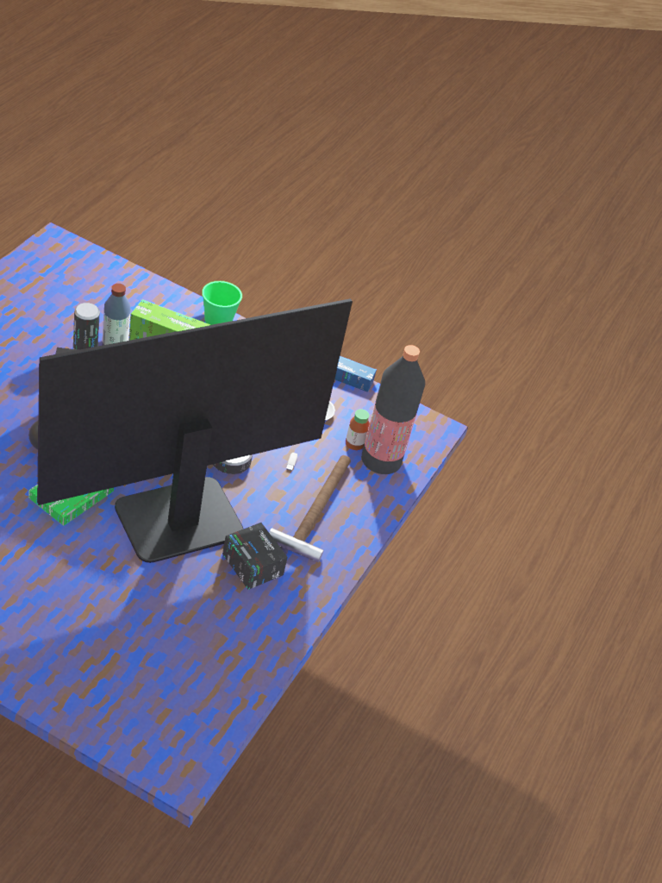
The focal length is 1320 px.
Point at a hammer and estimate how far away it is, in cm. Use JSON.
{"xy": [312, 516], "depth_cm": 262.5}
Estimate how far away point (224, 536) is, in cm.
257.1
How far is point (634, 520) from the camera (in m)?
3.778
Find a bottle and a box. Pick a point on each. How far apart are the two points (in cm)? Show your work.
Bottle: pixel (394, 414), depth ≈ 265.2 cm
Box: pixel (254, 555), depth ≈ 249.0 cm
Difference across the image ≈ 38.2 cm
Depth difference = 265.2 - 249.0 = 16.2 cm
Total distance = √(difference across the image² + depth difference²) = √(38.2² + 16.2²) = 41.5 cm
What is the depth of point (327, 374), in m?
2.476
